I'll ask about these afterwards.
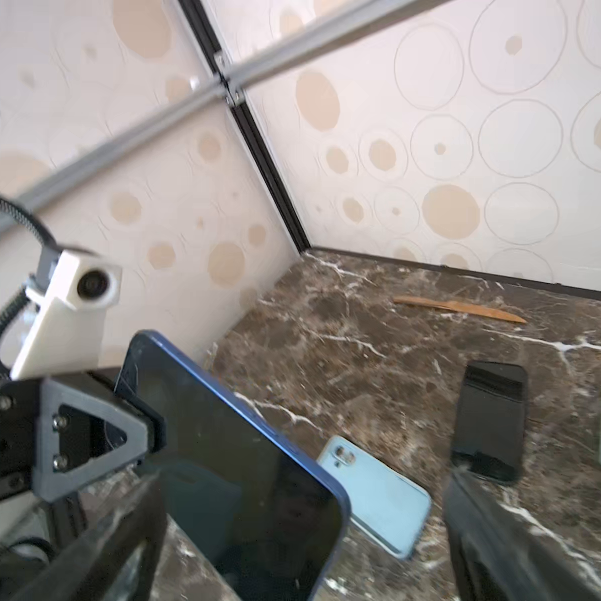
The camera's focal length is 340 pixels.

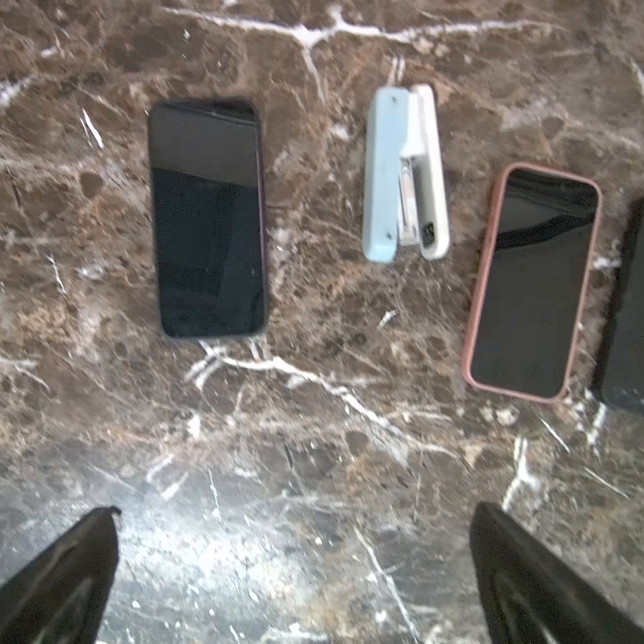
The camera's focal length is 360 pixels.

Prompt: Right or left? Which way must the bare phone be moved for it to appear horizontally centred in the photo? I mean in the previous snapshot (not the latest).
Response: left

